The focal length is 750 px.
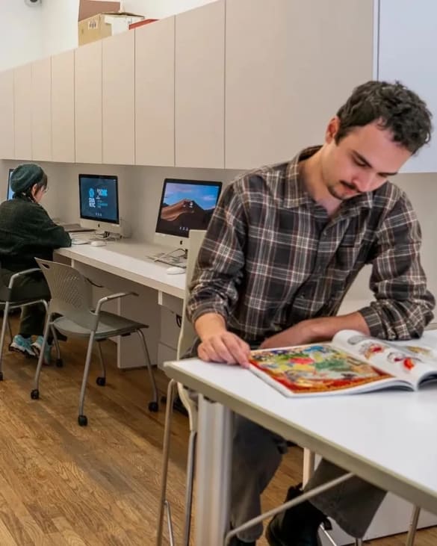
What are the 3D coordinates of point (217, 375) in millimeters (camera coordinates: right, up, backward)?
(-1, -201, -1472)

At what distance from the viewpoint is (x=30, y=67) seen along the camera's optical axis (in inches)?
216

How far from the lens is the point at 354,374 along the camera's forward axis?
1.48 m

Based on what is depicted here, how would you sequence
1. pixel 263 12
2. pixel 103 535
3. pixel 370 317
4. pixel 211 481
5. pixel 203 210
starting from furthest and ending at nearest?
pixel 203 210 > pixel 263 12 > pixel 103 535 > pixel 370 317 > pixel 211 481

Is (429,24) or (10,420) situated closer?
(429,24)

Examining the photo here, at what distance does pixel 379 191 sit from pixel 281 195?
0.24 metres

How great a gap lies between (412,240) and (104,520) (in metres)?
1.43

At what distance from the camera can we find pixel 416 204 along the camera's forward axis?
271 cm

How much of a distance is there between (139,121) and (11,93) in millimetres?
2227

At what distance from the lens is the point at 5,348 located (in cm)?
485

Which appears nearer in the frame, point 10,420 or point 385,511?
point 385,511

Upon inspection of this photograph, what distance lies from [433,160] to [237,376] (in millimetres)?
1439

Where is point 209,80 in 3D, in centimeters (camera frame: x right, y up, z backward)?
(-4, 88, -344)

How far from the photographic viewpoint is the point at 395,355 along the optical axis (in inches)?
61.4

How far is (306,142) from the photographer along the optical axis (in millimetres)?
2871

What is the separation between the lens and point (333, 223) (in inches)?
71.5

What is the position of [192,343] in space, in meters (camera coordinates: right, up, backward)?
(-0.07, -0.19, -2.04)

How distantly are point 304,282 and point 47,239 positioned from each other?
2.66 m

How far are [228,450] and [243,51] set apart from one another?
2.13 metres

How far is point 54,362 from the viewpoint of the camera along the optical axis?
14.8 ft

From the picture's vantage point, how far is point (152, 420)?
3531 millimetres

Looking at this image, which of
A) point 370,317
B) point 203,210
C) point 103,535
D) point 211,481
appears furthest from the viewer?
point 203,210

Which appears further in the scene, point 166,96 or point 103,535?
point 166,96
